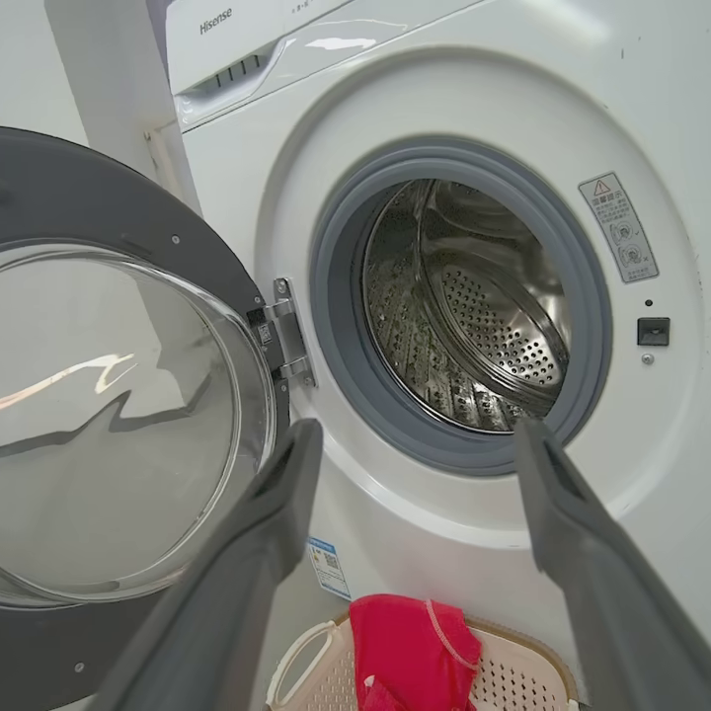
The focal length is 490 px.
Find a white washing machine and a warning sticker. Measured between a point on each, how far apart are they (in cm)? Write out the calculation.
White washing machine: pixel (515, 174), depth ≈ 37.0 cm
Warning sticker: pixel (603, 194), depth ≈ 34.1 cm
Difference in the image plane ≈ 6.2 cm
Depth difference = 37.0 - 34.1 = 2.9 cm
Total distance = √(difference in the image plane² + depth difference²) = √(6.2² + 2.9²) = 6.8 cm
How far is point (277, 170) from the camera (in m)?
0.497
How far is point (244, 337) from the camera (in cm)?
53.3
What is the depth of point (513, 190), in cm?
37.5
